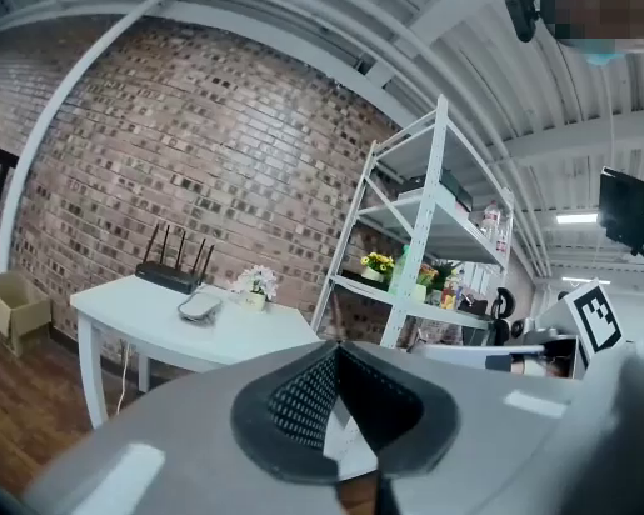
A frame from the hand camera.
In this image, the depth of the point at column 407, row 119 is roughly 1325 mm.
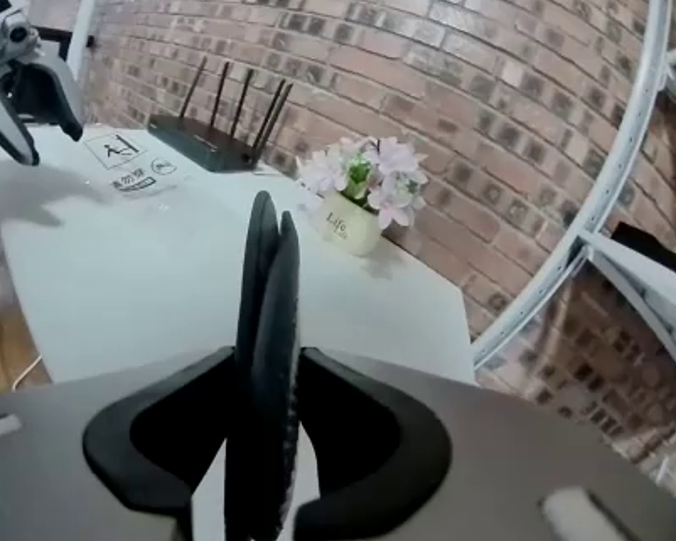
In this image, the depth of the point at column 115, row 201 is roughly 225 mm.
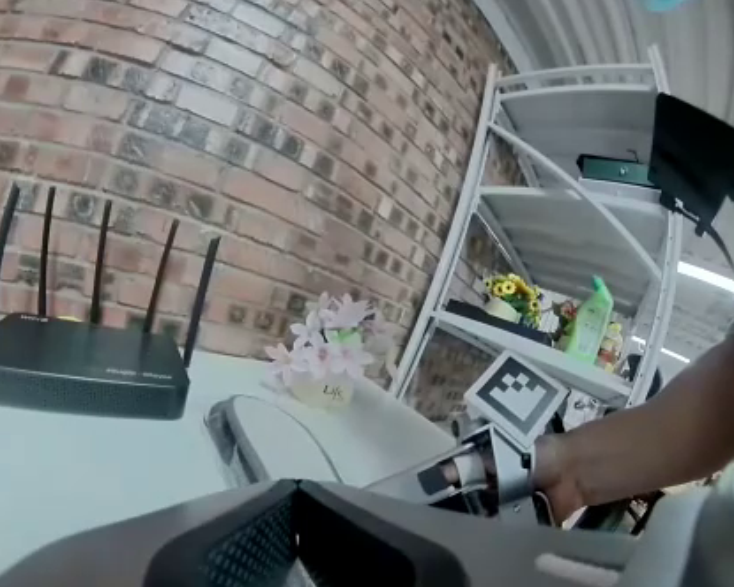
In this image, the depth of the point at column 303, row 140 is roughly 529 mm.
